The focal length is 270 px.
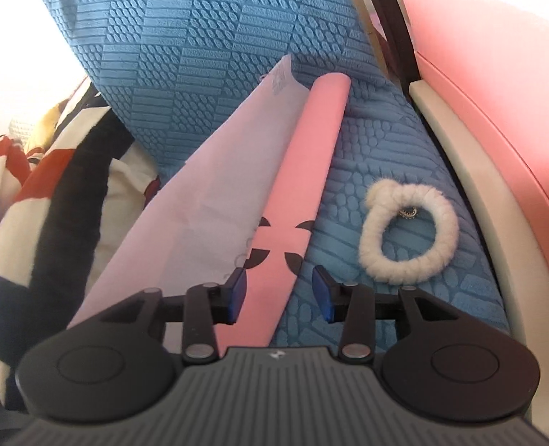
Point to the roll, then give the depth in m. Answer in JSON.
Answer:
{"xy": [303, 175], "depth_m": 0.195}

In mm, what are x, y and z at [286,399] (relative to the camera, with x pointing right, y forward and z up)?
(2, 43, -34)

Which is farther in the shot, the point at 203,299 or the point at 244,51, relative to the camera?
the point at 244,51

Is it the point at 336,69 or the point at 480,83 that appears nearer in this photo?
the point at 480,83

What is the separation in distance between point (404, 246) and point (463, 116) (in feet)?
0.441

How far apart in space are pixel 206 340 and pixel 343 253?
13.3 cm

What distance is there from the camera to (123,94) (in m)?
0.293

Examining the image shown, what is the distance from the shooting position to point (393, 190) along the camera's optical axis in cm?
15.6

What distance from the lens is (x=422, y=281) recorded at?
0.134 metres

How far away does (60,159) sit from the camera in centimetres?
26.7

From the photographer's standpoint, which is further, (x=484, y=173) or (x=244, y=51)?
(x=244, y=51)

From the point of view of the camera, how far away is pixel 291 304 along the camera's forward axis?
170 mm

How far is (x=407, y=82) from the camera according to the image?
253 mm

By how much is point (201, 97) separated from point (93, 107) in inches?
8.61

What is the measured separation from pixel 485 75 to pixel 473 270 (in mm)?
126

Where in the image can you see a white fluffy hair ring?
(407,232)

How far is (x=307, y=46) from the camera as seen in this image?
0.239 meters

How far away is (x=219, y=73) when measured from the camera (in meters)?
0.279

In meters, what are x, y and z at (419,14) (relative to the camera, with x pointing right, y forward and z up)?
(0.132, 0.159, 0.188)
